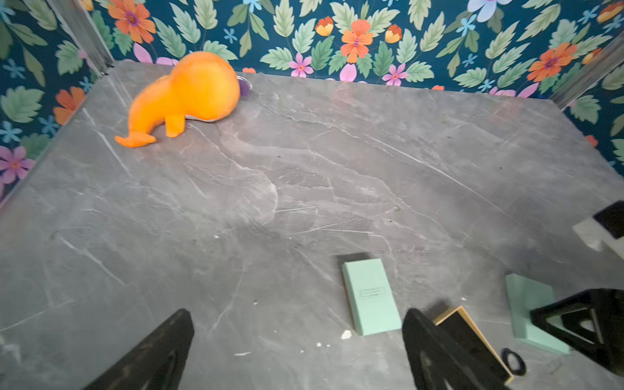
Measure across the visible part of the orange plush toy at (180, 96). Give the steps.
Physical size ≈ 19.3 cm
Edge pixels: (129, 117), (235, 74)
Size in pixels = √((235 - 129)² + (117 - 74)²) = 114 px
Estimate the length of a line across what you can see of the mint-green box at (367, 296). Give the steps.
Physical size ≈ 5.4 cm
Edge pixels: (349, 301), (391, 291)
Size in pixels = √((391 - 349)² + (301 - 291)²) = 43 px
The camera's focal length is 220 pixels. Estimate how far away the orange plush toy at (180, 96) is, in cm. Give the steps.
Depth = focal length × physical size / size in pixels = 220 × 19.3 / 114 = 37.2 cm
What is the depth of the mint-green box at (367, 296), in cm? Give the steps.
Depth = focal length × physical size / size in pixels = 220 × 5.4 / 43 = 27.6 cm
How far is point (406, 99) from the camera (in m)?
0.529
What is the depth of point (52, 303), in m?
0.257
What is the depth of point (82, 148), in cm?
37.3
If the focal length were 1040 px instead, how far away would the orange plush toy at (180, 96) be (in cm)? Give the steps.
Depth = focal length × physical size / size in pixels = 1040 × 19.3 / 114 = 176.1 cm
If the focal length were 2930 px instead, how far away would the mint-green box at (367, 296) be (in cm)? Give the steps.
Depth = focal length × physical size / size in pixels = 2930 × 5.4 / 43 = 368.0 cm
